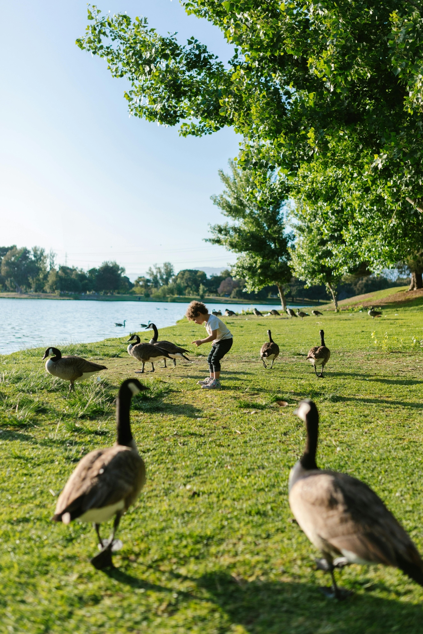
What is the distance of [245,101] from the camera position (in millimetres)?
10398

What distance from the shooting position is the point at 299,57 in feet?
33.8

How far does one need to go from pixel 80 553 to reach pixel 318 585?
2076mm

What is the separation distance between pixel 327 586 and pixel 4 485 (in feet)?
12.6

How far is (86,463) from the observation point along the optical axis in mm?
3469

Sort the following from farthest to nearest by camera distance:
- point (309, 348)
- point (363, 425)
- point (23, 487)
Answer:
1. point (309, 348)
2. point (363, 425)
3. point (23, 487)

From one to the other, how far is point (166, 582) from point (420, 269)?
169ft

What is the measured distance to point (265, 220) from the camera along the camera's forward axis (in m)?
45.2

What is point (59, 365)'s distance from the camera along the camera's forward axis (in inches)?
362

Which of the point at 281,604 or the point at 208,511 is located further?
the point at 208,511

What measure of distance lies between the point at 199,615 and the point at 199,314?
7.84m

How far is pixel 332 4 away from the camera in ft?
27.7

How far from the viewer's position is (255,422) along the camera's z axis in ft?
23.6

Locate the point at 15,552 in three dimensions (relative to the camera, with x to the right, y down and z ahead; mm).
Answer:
(-1737, 2096, 3428)

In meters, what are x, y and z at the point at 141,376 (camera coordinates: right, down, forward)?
(-2.04, 1.75, 11.35)

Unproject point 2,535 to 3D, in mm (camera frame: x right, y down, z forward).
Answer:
(-2005, 2095, 3697)

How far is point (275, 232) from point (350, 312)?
507 inches

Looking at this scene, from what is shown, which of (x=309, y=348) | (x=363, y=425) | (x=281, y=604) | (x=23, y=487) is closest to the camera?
(x=281, y=604)

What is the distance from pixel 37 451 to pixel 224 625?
412cm

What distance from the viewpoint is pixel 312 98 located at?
31.1ft

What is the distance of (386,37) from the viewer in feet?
26.8

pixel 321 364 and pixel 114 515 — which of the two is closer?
pixel 114 515

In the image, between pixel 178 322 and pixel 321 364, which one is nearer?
pixel 321 364
